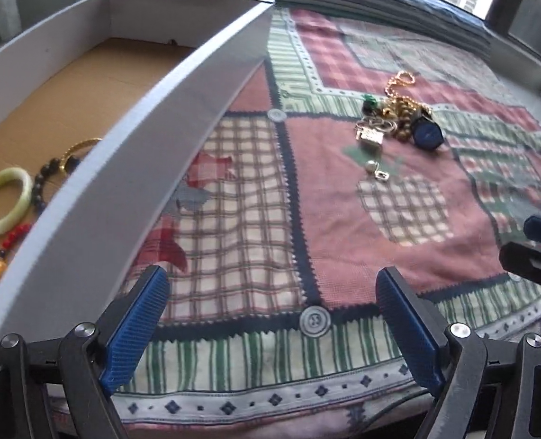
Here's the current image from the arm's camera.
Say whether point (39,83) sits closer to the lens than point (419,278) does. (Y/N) N
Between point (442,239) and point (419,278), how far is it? 57 mm
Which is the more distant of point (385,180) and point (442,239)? point (385,180)
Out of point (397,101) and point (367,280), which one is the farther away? point (397,101)
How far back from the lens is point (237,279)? 204 mm
